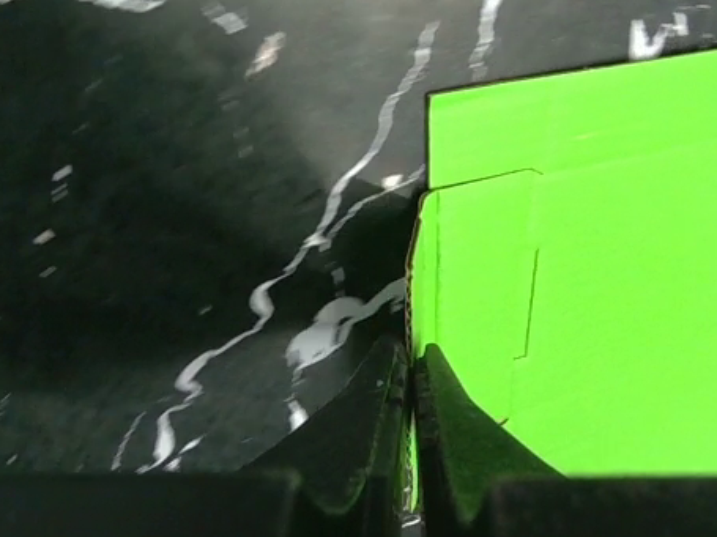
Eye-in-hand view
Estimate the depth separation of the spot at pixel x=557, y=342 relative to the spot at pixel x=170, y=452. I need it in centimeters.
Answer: about 2.6 cm
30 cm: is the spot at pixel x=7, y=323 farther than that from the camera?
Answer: no
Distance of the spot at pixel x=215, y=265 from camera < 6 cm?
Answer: no
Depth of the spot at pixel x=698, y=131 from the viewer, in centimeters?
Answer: about 16.3 cm
